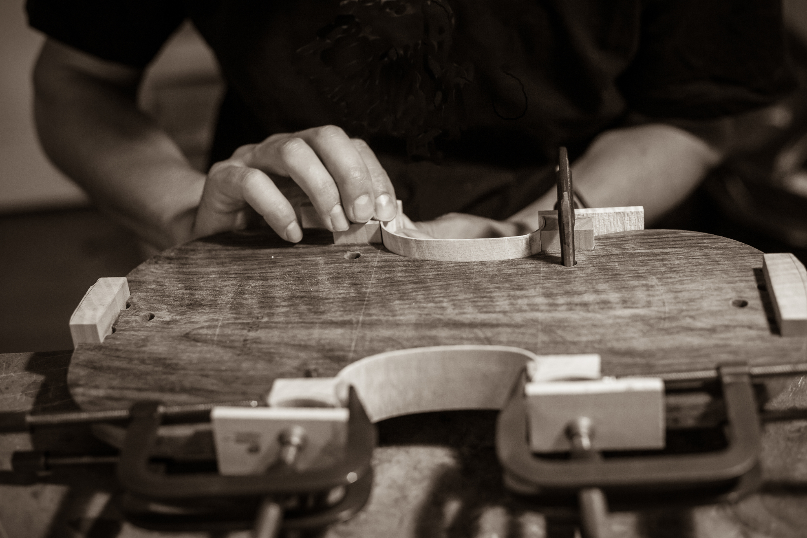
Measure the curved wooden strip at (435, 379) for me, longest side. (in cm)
The estimate for the length of the curved wooden strip at (435, 379) is 9.1 cm.

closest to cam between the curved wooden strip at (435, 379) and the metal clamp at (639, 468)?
Of the curved wooden strip at (435, 379) and the metal clamp at (639, 468), nearest the camera position is the metal clamp.

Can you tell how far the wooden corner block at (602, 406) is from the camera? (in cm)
From where the picture was taken, the wooden corner block at (602, 406) is about 42.0 cm away.

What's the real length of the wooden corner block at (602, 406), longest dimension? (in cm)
Tip to tip, the wooden corner block at (602, 406) measures about 5.5 cm.

